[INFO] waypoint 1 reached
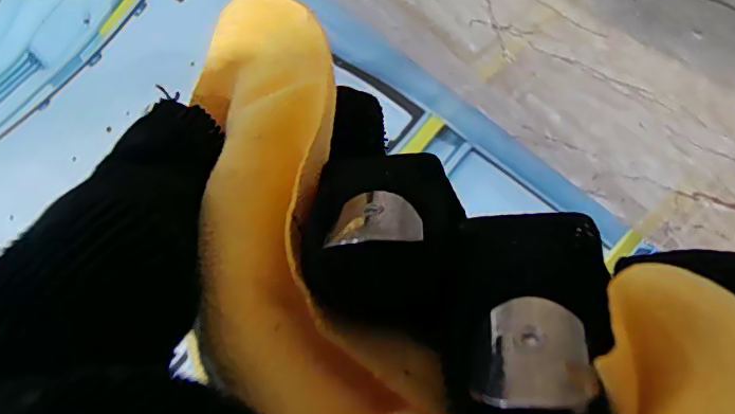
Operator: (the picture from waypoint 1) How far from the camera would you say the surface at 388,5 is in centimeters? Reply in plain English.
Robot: Measured from the camera, the surface at 388,5 is 48.7 centimeters away.
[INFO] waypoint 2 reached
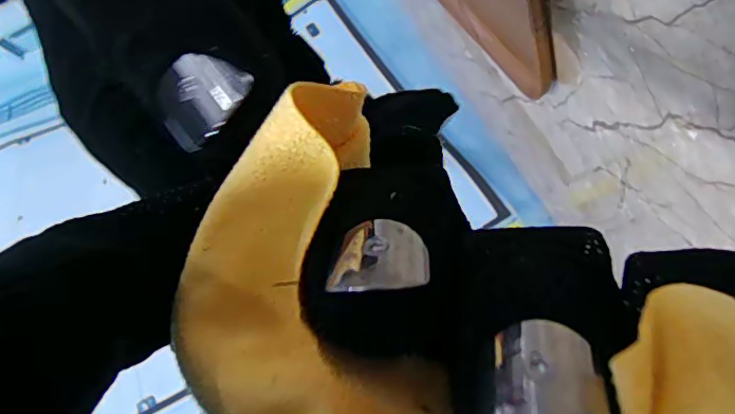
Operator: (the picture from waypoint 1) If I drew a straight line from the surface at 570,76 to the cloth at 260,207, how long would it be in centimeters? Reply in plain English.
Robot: The actual distance between the surface at 570,76 and the cloth at 260,207 is close to 25.7 centimeters.
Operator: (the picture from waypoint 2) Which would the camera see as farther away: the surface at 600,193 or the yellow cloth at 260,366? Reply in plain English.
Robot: Between the yellow cloth at 260,366 and the surface at 600,193, the one that lies farther from the camera is the surface at 600,193.
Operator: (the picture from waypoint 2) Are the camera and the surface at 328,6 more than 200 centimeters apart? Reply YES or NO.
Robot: NO
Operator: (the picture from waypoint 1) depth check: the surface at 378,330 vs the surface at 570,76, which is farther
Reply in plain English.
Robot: Between the surface at 570,76 and the surface at 378,330, the one that lies farther from the camera is the surface at 570,76.
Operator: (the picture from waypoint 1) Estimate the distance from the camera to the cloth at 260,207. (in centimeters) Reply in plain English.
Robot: The cloth at 260,207 appears at a camera distance of 8.5 centimeters.
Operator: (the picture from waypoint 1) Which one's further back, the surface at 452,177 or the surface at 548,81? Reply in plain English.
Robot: Comparing how far the surface at 452,177 and the surface at 548,81 are from the camera, the farther is the surface at 452,177.
